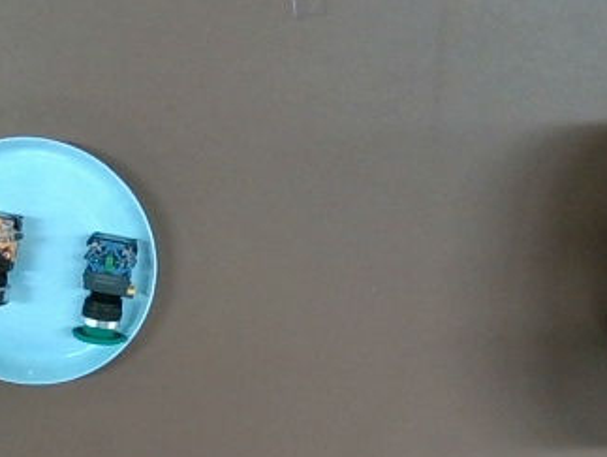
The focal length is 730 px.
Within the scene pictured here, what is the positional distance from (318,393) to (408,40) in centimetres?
27.3

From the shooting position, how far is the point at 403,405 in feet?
1.904

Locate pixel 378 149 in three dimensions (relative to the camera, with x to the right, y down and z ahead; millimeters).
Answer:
(53, -57, 549)

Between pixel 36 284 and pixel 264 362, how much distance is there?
0.184 metres

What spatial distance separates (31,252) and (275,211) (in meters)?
0.186

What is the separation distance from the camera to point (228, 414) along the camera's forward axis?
22.21 inches

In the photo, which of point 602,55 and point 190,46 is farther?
point 602,55

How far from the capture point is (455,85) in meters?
0.550

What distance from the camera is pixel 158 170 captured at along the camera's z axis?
1.743ft

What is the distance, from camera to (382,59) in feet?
1.772

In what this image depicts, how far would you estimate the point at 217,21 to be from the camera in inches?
20.52

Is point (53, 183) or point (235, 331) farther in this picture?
point (235, 331)

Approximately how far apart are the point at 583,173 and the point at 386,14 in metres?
0.189

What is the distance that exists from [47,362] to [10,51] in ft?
0.759

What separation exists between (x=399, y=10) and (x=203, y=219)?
204 millimetres

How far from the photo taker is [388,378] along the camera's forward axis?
57.6 centimetres

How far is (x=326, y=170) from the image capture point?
0.546 metres

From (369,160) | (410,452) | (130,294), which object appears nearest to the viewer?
(130,294)

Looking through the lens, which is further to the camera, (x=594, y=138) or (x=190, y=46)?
(x=594, y=138)

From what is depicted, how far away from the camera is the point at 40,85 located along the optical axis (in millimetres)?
512

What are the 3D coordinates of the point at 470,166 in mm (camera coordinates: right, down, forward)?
(121, -45, 560)

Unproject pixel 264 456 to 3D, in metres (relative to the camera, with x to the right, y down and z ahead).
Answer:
(-0.032, 0.181, 0.573)

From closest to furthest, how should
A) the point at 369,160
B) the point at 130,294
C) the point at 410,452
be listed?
1. the point at 130,294
2. the point at 369,160
3. the point at 410,452
